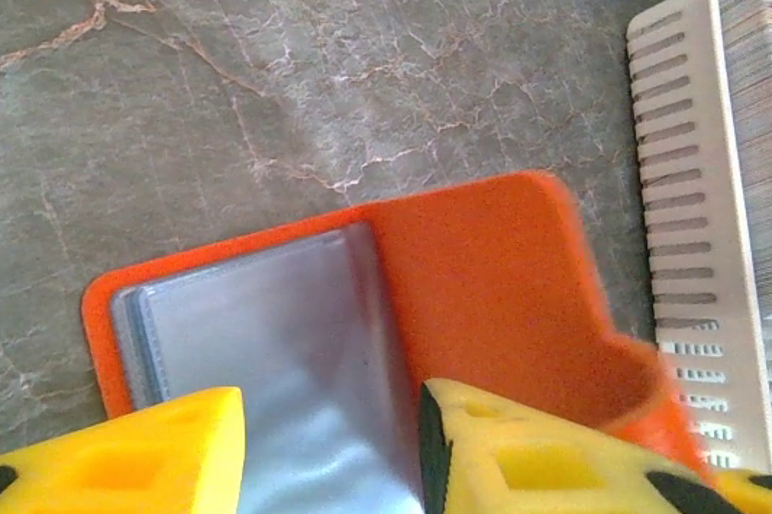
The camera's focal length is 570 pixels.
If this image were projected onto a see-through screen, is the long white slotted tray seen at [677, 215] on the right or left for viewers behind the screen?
left

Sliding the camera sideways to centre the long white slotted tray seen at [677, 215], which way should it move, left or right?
right

